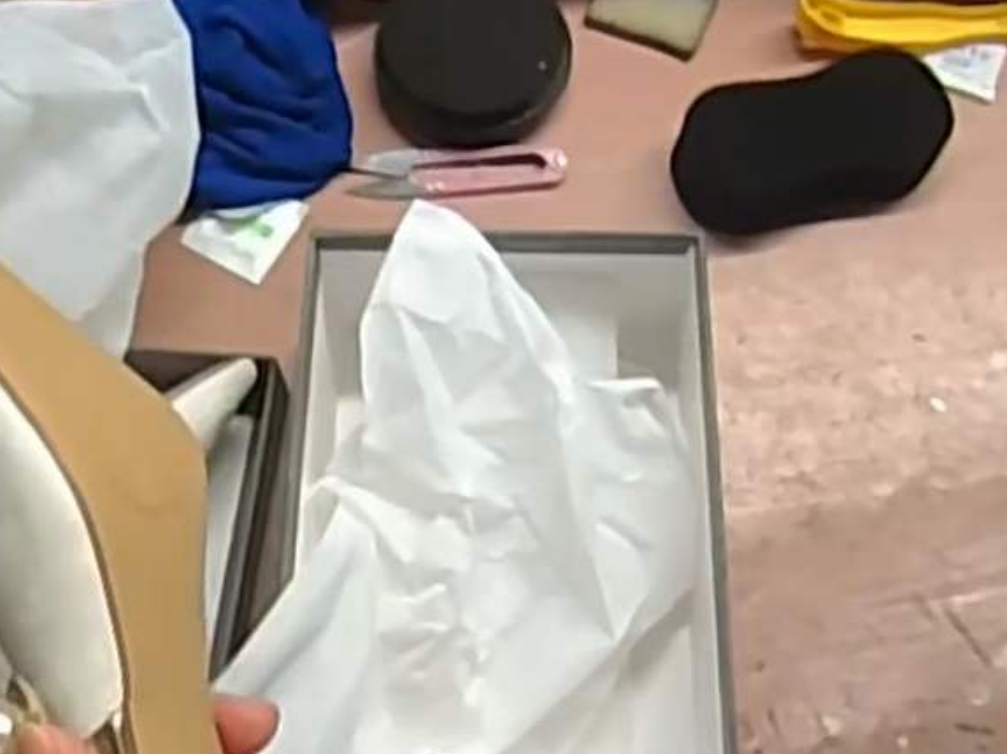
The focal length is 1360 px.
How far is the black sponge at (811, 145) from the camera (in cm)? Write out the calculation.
Edge pixels: (671, 179), (954, 111)
Physical size: about 13.7 cm
Apparent size = sqrt((954 - 671)^2 + (179 - 111)^2) = 291 px
Distance from the camera = focal length * physical size / apparent size = 1360 * 13.7 / 291 = 64.0 cm
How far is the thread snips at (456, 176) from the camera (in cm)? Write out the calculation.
Edge pixels: (347, 176), (567, 169)
Physical size: about 10.5 cm
Apparent size = sqrt((567 - 347)^2 + (176 - 169)^2) = 220 px
Distance from the camera = focal length * physical size / apparent size = 1360 * 10.5 / 220 = 64.9 cm
